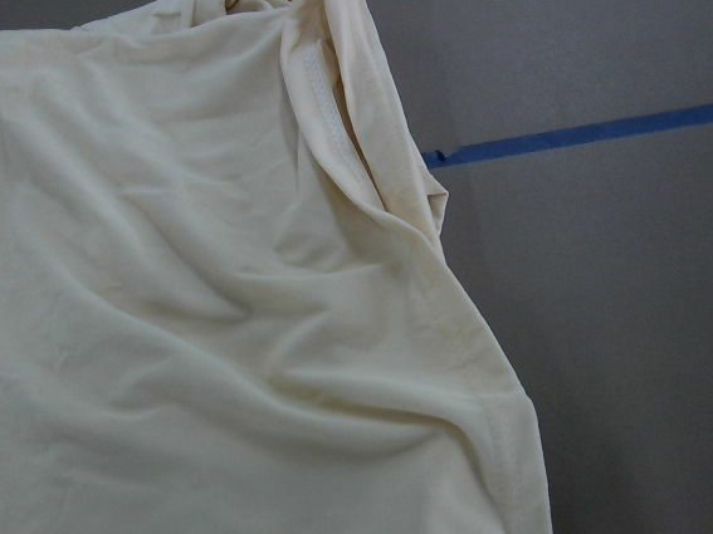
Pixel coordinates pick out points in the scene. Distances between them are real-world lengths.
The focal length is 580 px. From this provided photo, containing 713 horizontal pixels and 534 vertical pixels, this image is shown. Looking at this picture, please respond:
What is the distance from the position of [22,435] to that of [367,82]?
0.239 m

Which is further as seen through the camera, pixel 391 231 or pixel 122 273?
pixel 122 273

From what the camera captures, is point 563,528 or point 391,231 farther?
point 391,231

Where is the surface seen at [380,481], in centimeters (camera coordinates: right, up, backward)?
(1.0, -9.1, -24.5)

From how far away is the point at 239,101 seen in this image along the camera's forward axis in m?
0.327

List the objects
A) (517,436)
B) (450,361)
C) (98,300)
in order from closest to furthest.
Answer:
(517,436), (450,361), (98,300)

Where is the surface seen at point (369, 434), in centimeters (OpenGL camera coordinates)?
(0.5, -7.3, -25.2)

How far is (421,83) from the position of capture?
31.7 cm

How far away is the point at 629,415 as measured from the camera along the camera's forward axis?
0.794ft

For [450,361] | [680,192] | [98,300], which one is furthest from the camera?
[98,300]

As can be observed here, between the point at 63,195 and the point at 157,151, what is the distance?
2.26 inches

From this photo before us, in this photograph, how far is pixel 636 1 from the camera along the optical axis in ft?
1.027

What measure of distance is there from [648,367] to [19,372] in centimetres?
29.5

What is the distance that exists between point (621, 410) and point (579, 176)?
0.371 ft

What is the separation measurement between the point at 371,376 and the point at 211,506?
0.292 ft

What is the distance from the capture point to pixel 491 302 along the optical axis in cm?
26.9

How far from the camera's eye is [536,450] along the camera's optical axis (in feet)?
0.747

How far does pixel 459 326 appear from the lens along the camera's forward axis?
0.834 feet

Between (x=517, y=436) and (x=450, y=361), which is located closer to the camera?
(x=517, y=436)

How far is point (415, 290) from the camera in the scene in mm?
266

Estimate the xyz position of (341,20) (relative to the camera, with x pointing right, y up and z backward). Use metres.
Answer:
(-0.008, 0.130, -0.308)

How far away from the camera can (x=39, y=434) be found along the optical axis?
0.273 m

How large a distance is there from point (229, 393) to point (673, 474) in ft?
0.630
